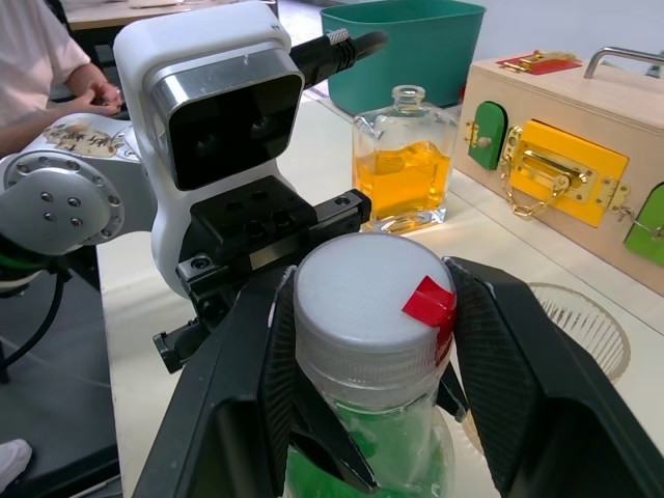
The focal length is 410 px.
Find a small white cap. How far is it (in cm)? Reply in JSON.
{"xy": [365, 353], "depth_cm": 8.1}
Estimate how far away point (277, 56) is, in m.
0.107
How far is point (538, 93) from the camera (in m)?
0.391
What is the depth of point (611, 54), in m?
0.378
